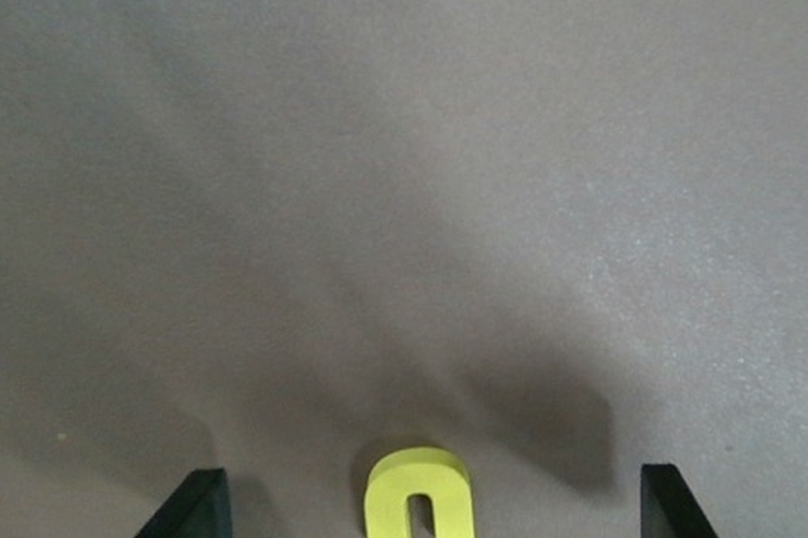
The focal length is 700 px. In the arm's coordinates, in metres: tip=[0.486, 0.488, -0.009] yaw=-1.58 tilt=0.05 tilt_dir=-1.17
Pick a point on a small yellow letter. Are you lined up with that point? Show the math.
Small yellow letter: at (418, 477)
Going straight down, the gripper lands at: (436, 475)
Error right in the image ~ -0.003 m
Error up in the image ~ 0.006 m
Image right, in the arm's axes = (cos(yaw), sin(yaw)) = (cos(-1.58), sin(-1.58)) = (-0.009, -1.000)
Image up, in the arm's axes = (-sin(yaw), cos(yaw)) = (1.000, -0.009)
Move = error right * image right + error up * image up = -0.003 * (-0.009, -1.000) + 0.006 * (1.000, -0.009) = (0.006, 0.003) m
New position = tip + move = (0.486, 0.488) + (0.006, 0.003) = (0.492, 0.491) m
Length of the move = sqrt(0.006**2 + 0.003**2) = 0.007 m
Lined up (within 0.02 m)? 0.007 < 0.02, so yes
